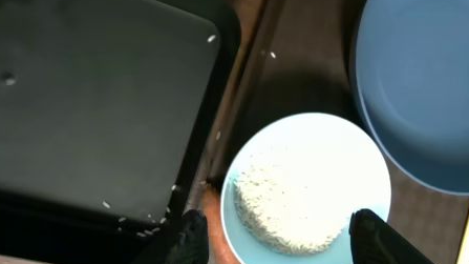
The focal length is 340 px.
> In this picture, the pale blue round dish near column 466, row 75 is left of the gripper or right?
Right.
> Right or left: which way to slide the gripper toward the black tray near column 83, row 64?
Left.
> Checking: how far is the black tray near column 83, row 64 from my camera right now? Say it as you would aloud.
Two hundred thirty-five millimetres.
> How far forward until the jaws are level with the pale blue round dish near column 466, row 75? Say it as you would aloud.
Two hundred eighteen millimetres.
